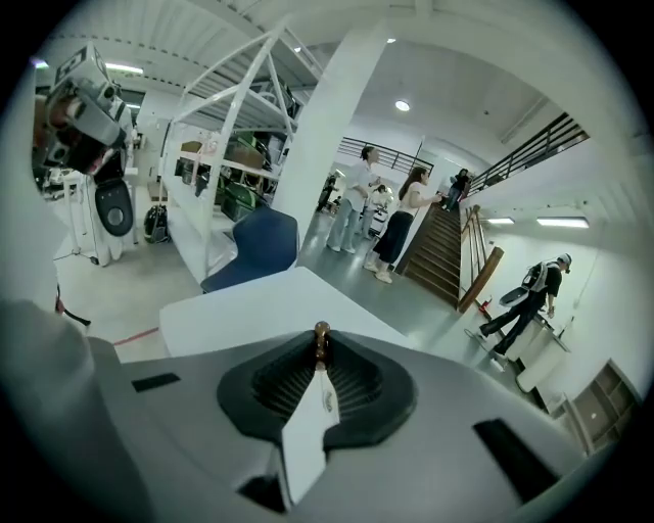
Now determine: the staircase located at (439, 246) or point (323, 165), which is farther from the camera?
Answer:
The staircase located at (439, 246)
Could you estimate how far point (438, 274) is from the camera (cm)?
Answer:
269.7 centimetres
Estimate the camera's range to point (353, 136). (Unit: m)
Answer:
5.499 metres
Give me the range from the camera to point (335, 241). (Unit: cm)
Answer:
241.8 centimetres
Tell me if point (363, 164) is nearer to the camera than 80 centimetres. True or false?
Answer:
False
